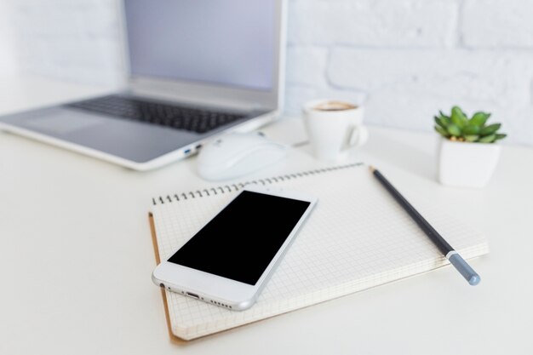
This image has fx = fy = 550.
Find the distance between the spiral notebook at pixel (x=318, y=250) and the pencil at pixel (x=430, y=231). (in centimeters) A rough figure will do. About 9 centimeters.
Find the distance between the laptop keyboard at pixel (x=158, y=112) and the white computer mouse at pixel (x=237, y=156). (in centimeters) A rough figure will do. About 25 centimeters.
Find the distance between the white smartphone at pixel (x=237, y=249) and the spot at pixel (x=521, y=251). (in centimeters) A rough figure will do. About 24 centimeters.
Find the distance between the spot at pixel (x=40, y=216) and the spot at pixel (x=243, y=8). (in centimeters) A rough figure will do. About 41 centimeters.
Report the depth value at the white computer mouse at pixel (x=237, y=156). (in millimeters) Depth: 577 millimeters.
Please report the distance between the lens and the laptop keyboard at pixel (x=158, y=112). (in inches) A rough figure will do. About 31 inches.
